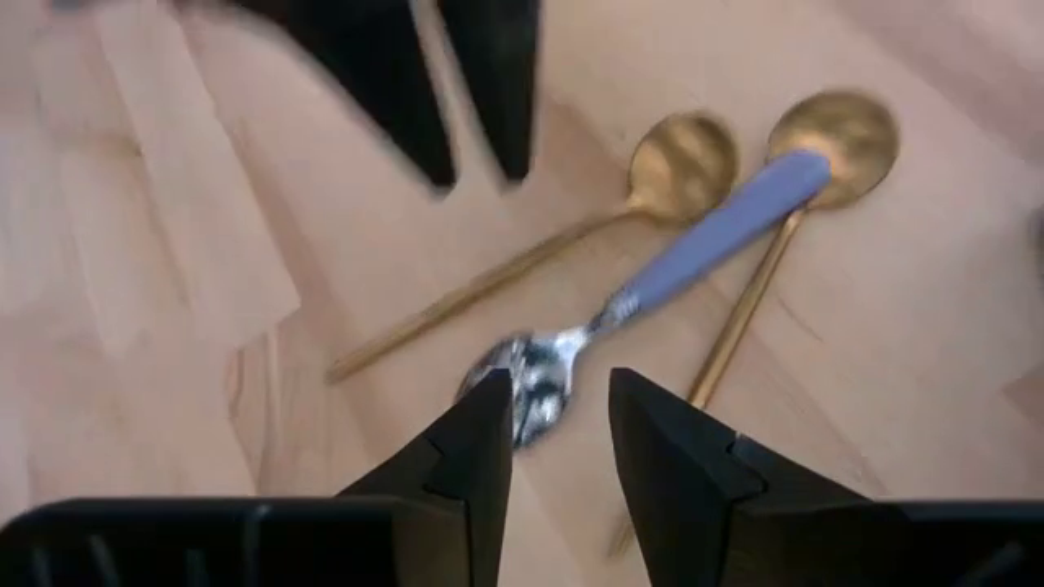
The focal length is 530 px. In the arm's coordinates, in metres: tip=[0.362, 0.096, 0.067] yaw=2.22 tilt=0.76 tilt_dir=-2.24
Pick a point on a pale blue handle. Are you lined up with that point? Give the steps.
Pale blue handle: at (791, 178)
Where the gripper would land if lowered straight down: (602, 433)
Gap right in the image ≈ 0.074 m
Gap up in the image ≈ 0.087 m
Image right, in the arm's axes = (cos(yaw), sin(yaw)) = (cos(2.22), sin(2.22)) = (-0.605, 0.797)
Image up, in the arm's axes = (-sin(yaw), cos(yaw)) = (-0.797, -0.605)
Move = gap right * image right + gap up * image up = 0.074 * (-0.605, 0.797) + 0.087 * (-0.797, -0.605) = (-0.114, 0.006) m
Target = tip + move = (0.362, 0.096) + (-0.114, 0.006) = (0.248, 0.102) m
Distance to move = sqrt((-0.114)^2 + 0.006^2) = 0.114 m
Lined up (within 0.02 m)? 0.114 >= 0.02, so no
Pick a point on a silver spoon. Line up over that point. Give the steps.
Silver spoon: at (539, 357)
Where the gripper would land if lowered straight down: (602, 433)
Gap right in the image ≈ -0.021 m
Gap up in the image ≈ 0.027 m
Image right, in the arm's axes = (cos(yaw), sin(yaw)) = (cos(2.22), sin(2.22)) = (-0.605, 0.797)
Image up, in the arm's axes = (-sin(yaw), cos(yaw)) = (-0.797, -0.605)
Move = gap right * image right + gap up * image up = -0.021 * (-0.605, 0.797) + 0.027 * (-0.797, -0.605) = (-0.009, -0.033) m
Target = tip + move = (0.362, 0.096) + (-0.009, -0.033) = (0.353, 0.063) m
Distance to move = sqrt((-0.009)^2 + (-0.033)^2) = 0.034 m
Lined up before the move (within 0.02 m)? 0.034 >= 0.02, so no
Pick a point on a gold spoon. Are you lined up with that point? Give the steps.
Gold spoon: at (687, 160)
Where the gripper would land if lowered straight down: (602, 433)
Gap right in the image ≈ 0.039 m
Gap up in the image ≈ 0.099 m
Image right, in the arm's axes = (cos(yaw), sin(yaw)) = (cos(2.22), sin(2.22)) = (-0.605, 0.797)
Image up, in the arm's axes = (-sin(yaw), cos(yaw)) = (-0.797, -0.605)
Move = gap right * image right + gap up * image up = 0.039 * (-0.605, 0.797) + 0.099 * (-0.797, -0.605) = (-0.102, -0.029) m
Target = tip + move = (0.362, 0.096) + (-0.102, -0.029) = (0.260, 0.067) m
Distance to move = sqrt((-0.102)^2 + (-0.029)^2) = 0.106 m
Lined up (within 0.02 m)? 0.106 >= 0.02, so no
